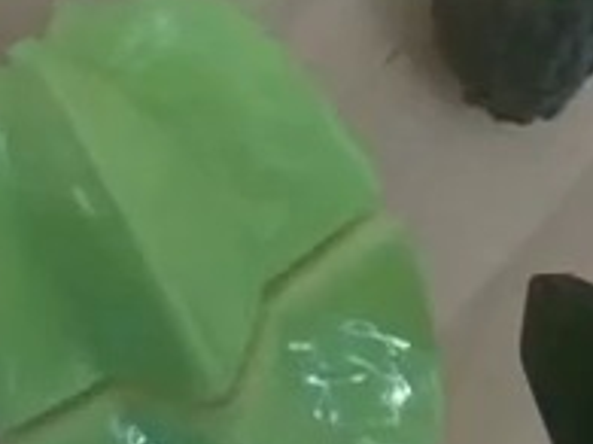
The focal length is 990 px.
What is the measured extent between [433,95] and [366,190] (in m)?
0.038

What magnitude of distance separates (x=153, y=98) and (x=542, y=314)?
4.6 centimetres

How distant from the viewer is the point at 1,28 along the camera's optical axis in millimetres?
115

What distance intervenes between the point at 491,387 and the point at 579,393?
53mm

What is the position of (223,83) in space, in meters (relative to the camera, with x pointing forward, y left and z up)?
(0.097, 0.007, 0.014)

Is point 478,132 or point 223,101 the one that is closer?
point 223,101

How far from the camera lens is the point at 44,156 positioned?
0.087 meters

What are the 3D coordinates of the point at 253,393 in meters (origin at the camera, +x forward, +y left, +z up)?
(0.095, 0.004, -0.016)

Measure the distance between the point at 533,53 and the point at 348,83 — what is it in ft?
0.076

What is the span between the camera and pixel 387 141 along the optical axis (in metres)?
0.138

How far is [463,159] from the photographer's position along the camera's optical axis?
0.468 feet

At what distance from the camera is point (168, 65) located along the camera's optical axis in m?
0.096

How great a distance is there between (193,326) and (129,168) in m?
0.015

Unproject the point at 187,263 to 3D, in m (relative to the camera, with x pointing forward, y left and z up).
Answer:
(0.090, 0.010, -0.004)

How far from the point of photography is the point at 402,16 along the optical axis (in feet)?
0.438

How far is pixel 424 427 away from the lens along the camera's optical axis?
0.365 feet

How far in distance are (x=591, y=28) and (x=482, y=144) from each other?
2.4 cm

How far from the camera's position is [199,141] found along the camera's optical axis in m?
0.096

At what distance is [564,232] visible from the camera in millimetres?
152
